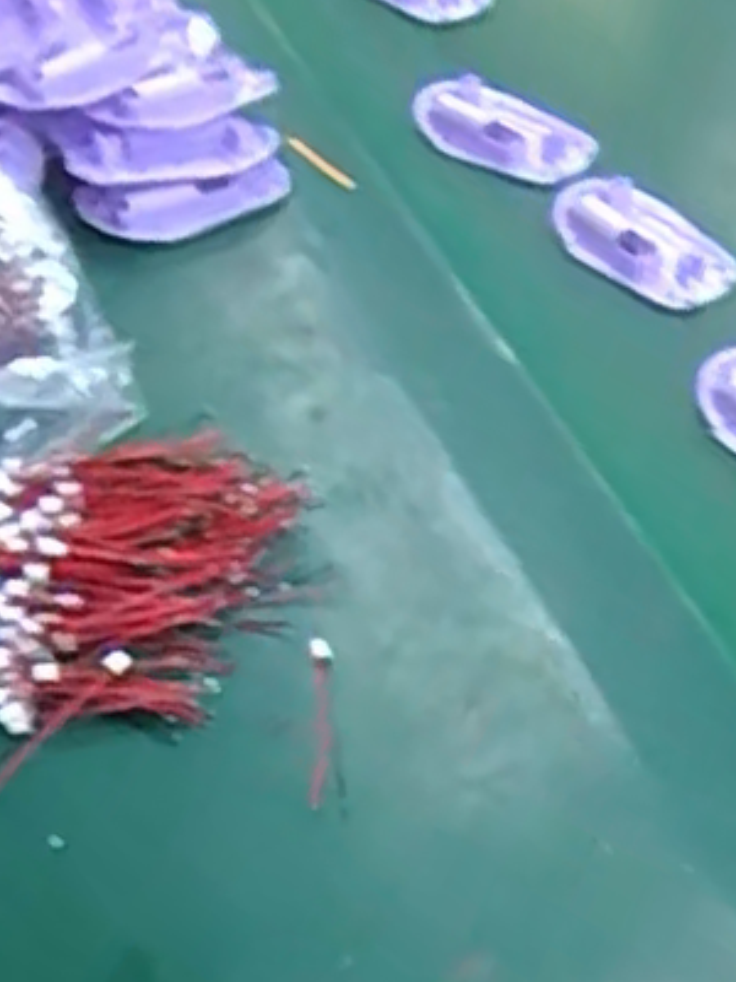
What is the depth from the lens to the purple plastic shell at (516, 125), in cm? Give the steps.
Edge pixels: (416, 92), (584, 173)
Physical size across the line of sight ≈ 9.6 cm
Size in pixels = √((584 - 416)² + (173 - 92)²) = 187 px
Focal length ≈ 1430 px
Distance = focal length · physical size / size in pixels = 1430 · 9.6 / 187 = 73.4 cm
